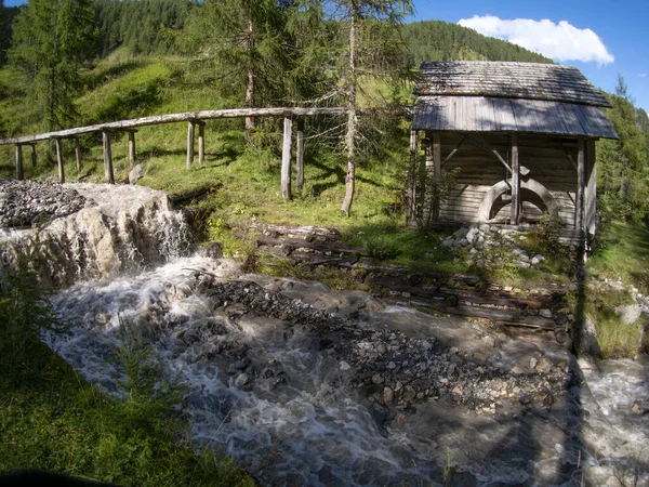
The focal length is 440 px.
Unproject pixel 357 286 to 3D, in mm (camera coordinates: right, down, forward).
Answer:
(765, 991, 10148)

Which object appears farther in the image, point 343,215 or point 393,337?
point 343,215

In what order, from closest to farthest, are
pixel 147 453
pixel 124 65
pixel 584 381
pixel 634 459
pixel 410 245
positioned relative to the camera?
pixel 147 453
pixel 634 459
pixel 584 381
pixel 410 245
pixel 124 65

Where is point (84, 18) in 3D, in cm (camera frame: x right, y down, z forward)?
(-1047, -981, 1912)

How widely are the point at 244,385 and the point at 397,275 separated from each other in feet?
15.6

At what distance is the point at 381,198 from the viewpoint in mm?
15375

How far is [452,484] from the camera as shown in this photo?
17.7 ft

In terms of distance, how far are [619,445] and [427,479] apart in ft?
10.3

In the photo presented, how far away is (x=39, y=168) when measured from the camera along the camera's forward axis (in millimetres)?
19469

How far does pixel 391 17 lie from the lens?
38.9 feet

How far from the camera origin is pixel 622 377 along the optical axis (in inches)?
321

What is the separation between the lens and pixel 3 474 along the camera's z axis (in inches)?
63.2

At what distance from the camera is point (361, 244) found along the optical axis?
11.1 metres

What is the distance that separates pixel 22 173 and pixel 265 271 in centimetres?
1362

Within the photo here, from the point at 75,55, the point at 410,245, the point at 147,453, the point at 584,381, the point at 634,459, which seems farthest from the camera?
the point at 75,55

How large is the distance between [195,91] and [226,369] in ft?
43.7

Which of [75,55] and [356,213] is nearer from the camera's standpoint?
[356,213]

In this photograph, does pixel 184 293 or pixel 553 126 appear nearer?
pixel 184 293

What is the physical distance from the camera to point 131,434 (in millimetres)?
3945

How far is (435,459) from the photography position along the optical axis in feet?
18.9

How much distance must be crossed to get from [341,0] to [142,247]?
27.4ft

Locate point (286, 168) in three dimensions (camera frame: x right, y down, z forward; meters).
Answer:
(-1.22, -2.38, 13.85)

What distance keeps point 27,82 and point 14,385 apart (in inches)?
998
